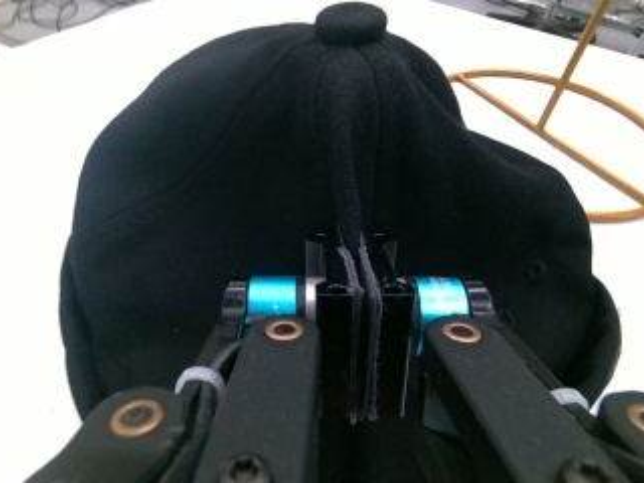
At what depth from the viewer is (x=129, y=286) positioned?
11.6 cm

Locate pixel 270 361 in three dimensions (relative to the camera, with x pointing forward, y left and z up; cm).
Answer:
(6.4, 0.8, -1.8)

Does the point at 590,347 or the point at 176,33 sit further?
the point at 176,33

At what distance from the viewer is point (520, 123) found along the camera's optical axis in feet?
0.958

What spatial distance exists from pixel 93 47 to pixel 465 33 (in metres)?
0.311

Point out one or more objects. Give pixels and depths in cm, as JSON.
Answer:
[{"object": "top button", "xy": [353, 21], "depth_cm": 9.4}]

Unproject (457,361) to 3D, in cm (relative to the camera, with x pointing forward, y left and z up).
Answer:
(6.6, -2.0, -1.8)

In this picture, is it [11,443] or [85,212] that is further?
[11,443]

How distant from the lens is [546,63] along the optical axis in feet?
1.178

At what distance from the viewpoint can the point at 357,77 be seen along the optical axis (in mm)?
94

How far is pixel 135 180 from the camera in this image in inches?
4.25

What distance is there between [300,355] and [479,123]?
0.264m

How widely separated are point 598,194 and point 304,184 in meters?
0.214

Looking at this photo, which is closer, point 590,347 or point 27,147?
point 590,347

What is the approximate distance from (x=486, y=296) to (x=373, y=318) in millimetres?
22

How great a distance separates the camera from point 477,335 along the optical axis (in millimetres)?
73

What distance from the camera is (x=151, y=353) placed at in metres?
0.124

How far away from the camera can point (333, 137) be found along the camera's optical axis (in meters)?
0.092
